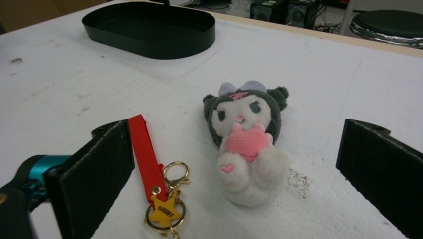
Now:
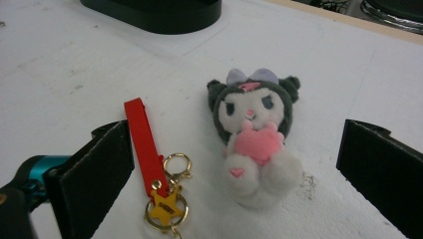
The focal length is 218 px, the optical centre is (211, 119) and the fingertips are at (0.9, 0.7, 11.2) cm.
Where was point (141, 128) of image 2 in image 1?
[141, 139]
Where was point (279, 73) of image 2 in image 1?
[269, 85]
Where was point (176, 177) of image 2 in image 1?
[174, 183]
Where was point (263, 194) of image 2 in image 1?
[255, 190]
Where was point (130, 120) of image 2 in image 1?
[131, 133]
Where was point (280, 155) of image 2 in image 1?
[268, 150]
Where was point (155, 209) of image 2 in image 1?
[154, 213]
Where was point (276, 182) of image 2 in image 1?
[265, 175]
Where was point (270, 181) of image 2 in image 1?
[260, 176]
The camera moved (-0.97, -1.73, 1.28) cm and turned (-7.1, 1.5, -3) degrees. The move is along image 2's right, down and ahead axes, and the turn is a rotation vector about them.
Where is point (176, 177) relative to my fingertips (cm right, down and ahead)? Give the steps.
Match in image 1: (174, 183)
Lens distortion: small
With the camera's turn undone = (174, 183) rotated by (7.1, -1.5, 3) degrees = (167, 153)
Disparity in y = 153 - 177 = -24 px
Pixels from centre = 153 - 119 = 34 px
Depth = (focal length * move down - pixels from centre * move ahead) / disparity = (218 * (-1.73) - 34 * 1.28) / (-24) = (-377.14 - 43.52) / (-24) = -420.66 / (-24) = 17.5 cm
Right of the camera = (x - centre x) * depth / focal length = (176 - 211) * 17.5 / 218 = -2.8 cm
Down from the camera = (y - centre y) * depth / focal length = (177 - 119) * 17.5 / 218 = 4.7 cm
From the fingertips = (right, down, depth) - fingertips = (-2.8, 4.7, 17.5) - (0.9, 0.7, 11.2) = (-3.7, 4.0, 6.3) cm
Would the fingertips close on that exact spot? no
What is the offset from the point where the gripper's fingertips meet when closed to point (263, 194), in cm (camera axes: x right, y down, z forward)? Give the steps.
Match in image 1: (255, 190)
Lens distortion: small
With the camera's turn undone = (255, 190) rotated by (7.1, -1.5, 3) degrees = (245, 163)
Disparity in y = 163 - 194 = -31 px
Pixels from centre = 163 - 119 = 44 px
Depth = (focal length * move down - pixels from centre * move ahead) / disparity = (218 * (-1.73) - 44 * 1.28) / (-31) = (-377.14 - 56.32) / (-31) = -433.46 / (-31) = 14.0 cm
Right of the camera = (x - centre x) * depth / focal length = (263 - 211) * 14.0 / 218 = 3.3 cm
Down from the camera = (y - centre y) * depth / focal length = (194 - 119) * 14.0 / 218 = 4.8 cm
From the fingertips = (right, down, depth) - fingertips = (3.3, 4.8, 14.0) - (0.9, 0.7, 11.2) = (2.4, 4.1, 2.8) cm
Would the fingertips close on that exact spot? no
